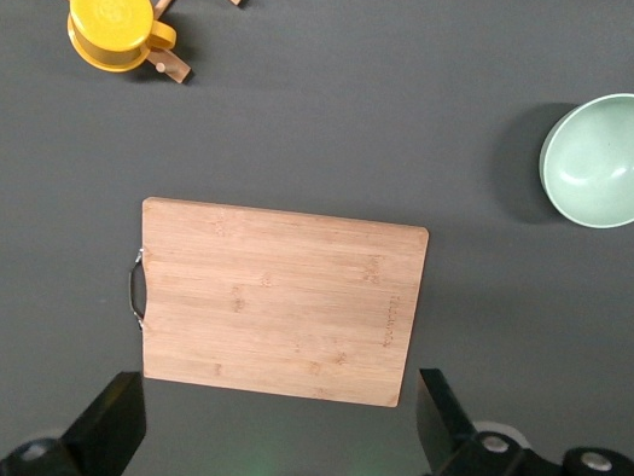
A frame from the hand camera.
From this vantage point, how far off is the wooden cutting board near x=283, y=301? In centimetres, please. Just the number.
56
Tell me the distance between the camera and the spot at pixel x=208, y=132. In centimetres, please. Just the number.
52
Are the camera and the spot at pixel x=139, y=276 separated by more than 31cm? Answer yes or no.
Yes.
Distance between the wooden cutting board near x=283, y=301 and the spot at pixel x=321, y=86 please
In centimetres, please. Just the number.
25
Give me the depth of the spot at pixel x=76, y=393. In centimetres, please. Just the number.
63
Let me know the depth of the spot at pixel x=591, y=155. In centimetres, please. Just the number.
50
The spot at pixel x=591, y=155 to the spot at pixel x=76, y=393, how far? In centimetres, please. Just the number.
70
